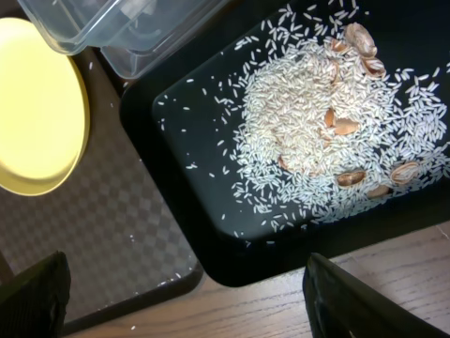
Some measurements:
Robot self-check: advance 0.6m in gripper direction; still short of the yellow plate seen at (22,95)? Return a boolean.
False
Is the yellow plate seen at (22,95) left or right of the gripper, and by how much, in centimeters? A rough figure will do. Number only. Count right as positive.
-18
